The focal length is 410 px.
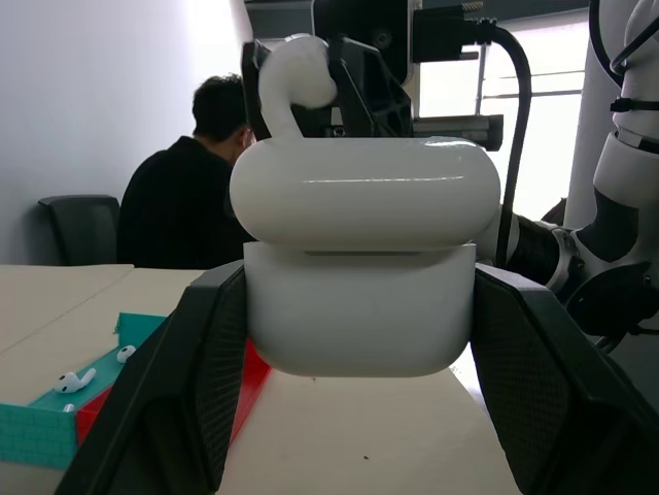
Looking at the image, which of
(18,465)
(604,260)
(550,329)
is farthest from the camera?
(604,260)

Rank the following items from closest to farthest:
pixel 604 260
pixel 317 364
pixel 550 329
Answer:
1. pixel 550 329
2. pixel 317 364
3. pixel 604 260

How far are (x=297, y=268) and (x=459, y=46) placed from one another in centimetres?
15.7

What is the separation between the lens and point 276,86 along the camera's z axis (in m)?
0.10

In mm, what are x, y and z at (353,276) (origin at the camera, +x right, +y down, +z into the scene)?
(5, 6, 84)

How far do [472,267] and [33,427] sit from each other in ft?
0.90

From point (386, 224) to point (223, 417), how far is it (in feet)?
0.15

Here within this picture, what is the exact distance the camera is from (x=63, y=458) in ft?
0.79

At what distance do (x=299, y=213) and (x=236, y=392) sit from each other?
0.04 metres

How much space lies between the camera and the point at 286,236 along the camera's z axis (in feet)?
0.26

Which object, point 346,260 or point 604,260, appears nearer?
point 346,260

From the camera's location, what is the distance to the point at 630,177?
0.29 metres

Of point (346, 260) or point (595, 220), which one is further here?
point (595, 220)

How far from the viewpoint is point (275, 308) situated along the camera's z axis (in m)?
0.09

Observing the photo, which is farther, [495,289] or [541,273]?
[541,273]

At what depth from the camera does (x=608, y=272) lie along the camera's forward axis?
320mm

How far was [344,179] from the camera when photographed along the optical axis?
0.07m

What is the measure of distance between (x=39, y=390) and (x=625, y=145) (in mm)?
496

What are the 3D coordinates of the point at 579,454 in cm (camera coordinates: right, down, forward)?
(3.8, 3.1, 6.0)

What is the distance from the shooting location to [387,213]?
75 mm

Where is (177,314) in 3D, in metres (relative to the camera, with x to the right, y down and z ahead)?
(-0.027, 0.012, 0.072)

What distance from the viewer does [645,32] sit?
0.26 metres

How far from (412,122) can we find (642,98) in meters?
0.21
